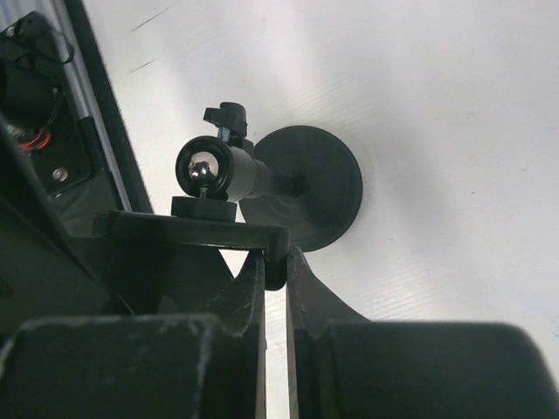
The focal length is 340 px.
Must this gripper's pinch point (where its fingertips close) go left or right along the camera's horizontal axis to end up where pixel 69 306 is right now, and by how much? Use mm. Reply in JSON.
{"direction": "left", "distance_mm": 50}

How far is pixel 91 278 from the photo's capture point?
95 mm

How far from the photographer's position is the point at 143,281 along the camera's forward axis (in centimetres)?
13.1

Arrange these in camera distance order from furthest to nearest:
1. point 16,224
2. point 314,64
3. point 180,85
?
point 180,85
point 314,64
point 16,224

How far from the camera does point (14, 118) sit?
13.44 inches

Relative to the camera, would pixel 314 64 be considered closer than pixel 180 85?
Yes

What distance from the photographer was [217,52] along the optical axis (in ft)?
1.076

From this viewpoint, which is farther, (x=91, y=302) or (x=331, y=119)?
(x=331, y=119)

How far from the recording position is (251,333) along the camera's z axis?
0.207 feet

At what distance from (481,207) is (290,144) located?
0.167 meters

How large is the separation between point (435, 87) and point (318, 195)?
0.131 meters

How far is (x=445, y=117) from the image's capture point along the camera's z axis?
0.279m

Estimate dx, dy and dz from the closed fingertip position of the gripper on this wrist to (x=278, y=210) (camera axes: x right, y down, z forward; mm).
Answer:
(-1, -21, 162)

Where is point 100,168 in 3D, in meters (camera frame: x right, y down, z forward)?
(-0.192, -0.049, 0.361)

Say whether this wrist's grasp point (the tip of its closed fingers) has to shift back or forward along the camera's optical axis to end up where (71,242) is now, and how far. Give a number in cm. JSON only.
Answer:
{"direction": "back", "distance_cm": 5.5}

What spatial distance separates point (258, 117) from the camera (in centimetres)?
31.9

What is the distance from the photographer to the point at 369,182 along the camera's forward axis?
295 millimetres

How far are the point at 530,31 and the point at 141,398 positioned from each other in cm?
34.9

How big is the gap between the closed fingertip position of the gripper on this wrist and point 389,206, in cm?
17.2

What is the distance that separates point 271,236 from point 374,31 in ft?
0.812

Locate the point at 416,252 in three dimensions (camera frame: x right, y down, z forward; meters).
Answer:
(0.114, 0.032, 0.286)

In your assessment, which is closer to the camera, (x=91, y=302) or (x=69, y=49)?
(x=91, y=302)

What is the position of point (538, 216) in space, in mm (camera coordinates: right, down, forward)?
(201, 1, 263)

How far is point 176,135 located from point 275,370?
247 millimetres

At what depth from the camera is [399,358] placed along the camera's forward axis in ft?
0.104

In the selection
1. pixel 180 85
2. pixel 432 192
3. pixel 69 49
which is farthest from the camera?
pixel 69 49

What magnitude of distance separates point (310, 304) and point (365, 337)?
0.053 metres
